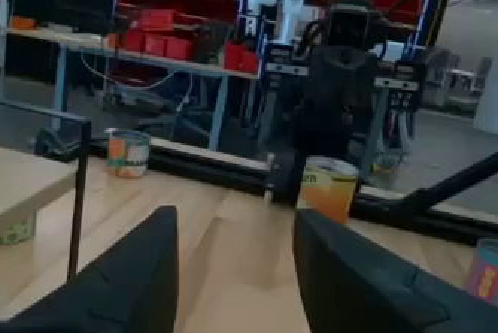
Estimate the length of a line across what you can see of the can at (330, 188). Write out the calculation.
Physical span ≈ 6.2 cm
Opposite edges: (301, 180), (351, 195)
Apparent span = √((351 - 301)² + (195 - 180)²) = 52 px
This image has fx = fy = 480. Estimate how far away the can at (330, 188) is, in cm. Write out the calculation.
Depth = focal length × physical span / apparent span = 480 × 6.2 / 52 = 57.2 cm
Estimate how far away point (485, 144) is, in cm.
393.1
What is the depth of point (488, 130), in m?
4.048
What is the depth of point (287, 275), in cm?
52.2
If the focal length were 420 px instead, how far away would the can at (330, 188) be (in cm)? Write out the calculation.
Depth = focal length × physical span / apparent span = 420 × 6.2 / 52 = 50.1 cm
